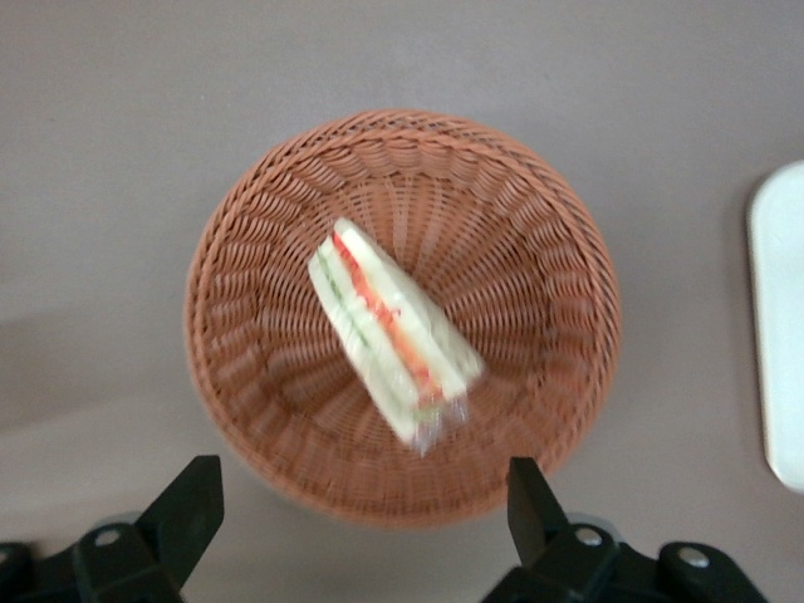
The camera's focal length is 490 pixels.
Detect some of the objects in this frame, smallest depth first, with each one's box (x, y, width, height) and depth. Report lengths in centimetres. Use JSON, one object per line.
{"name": "wrapped sandwich", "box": [308, 219, 176, 235], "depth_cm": 26.5}
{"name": "brown wicker basket", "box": [186, 111, 435, 417], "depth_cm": 35.0}
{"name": "white plastic tray", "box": [749, 161, 55, 333], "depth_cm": 35.6}

